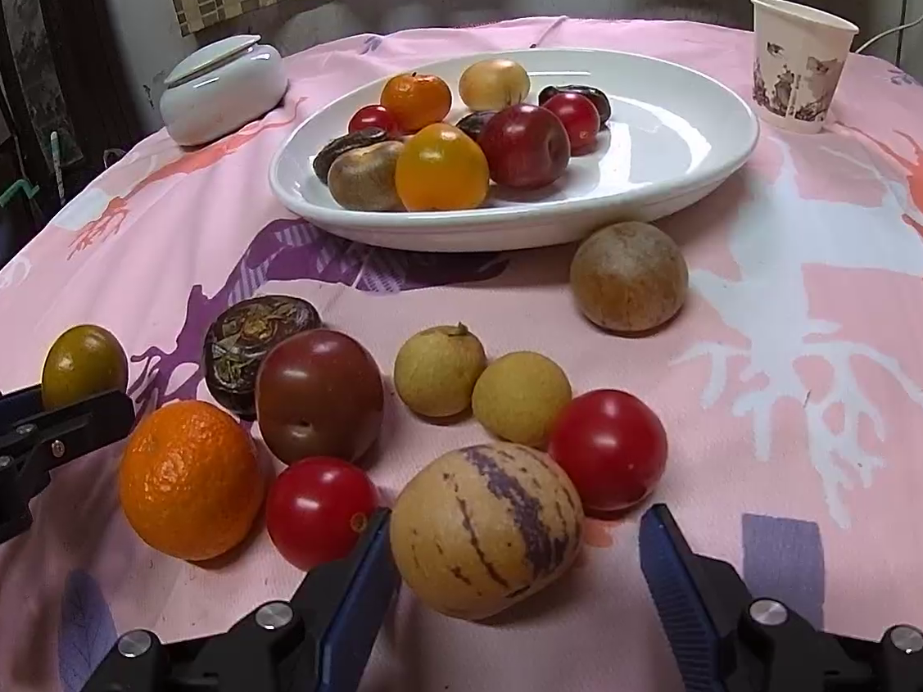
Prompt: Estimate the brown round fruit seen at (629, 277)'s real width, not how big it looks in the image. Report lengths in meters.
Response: 0.040 meters.

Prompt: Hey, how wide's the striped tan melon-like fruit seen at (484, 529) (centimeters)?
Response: 3.9 centimeters.

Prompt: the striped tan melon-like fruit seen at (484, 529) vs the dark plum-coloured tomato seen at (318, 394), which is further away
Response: The dark plum-coloured tomato.

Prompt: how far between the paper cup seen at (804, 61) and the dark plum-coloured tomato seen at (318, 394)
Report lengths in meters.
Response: 0.313 meters.

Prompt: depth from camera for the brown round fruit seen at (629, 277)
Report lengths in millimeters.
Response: 152 millimeters.

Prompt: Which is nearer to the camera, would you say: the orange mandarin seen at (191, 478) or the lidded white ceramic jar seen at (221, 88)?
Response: The orange mandarin.

